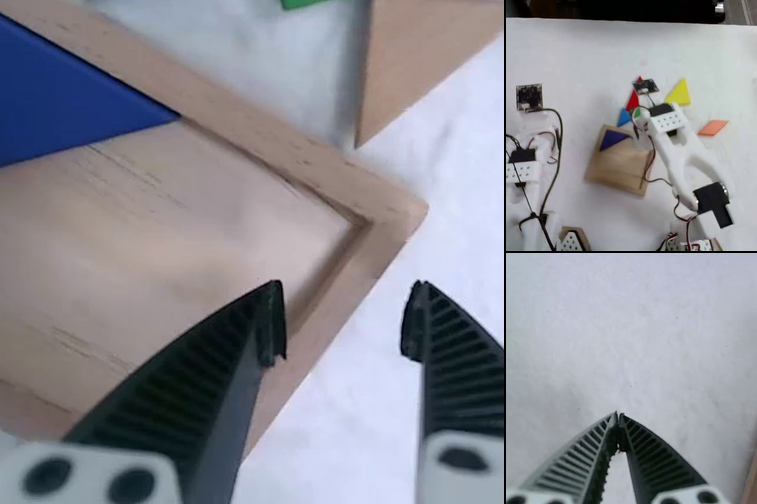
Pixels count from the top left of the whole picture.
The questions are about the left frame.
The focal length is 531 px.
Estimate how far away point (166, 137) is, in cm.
13.5
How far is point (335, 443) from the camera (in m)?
0.170
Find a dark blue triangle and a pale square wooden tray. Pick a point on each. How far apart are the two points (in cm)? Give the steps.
Dark blue triangle: pixel (27, 113), depth ≈ 13.1 cm
Pale square wooden tray: pixel (120, 259), depth ≈ 14.9 cm
Gap across the image ≈ 4.1 cm
Depth gap = 14.9 − 13.1 = 1.8 cm
Straight-line distance = √(gap across the image² + depth gap²) = √(4.1² + 1.8²) = 4.5 cm
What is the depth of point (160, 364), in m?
0.097
